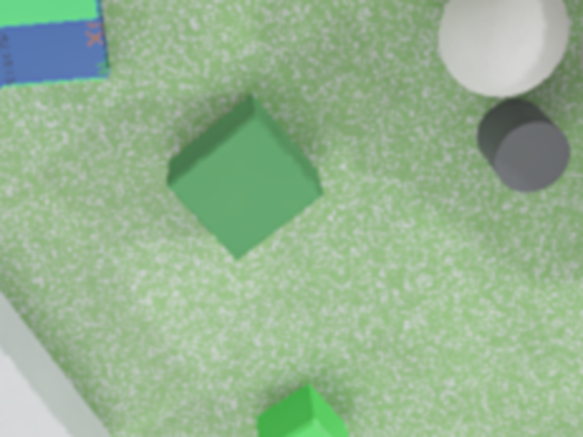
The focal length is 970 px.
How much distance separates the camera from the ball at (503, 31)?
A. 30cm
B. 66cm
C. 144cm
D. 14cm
A. 30cm
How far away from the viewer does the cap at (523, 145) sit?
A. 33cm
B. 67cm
A. 33cm
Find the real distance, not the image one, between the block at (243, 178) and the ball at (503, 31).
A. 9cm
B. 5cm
A. 9cm
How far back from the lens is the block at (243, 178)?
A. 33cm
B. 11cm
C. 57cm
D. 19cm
A. 33cm
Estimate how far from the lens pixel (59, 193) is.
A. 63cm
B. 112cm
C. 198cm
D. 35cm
D. 35cm
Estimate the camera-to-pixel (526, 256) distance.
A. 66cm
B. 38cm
B. 38cm
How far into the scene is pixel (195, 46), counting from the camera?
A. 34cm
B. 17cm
A. 34cm
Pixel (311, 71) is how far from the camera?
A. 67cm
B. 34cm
B. 34cm
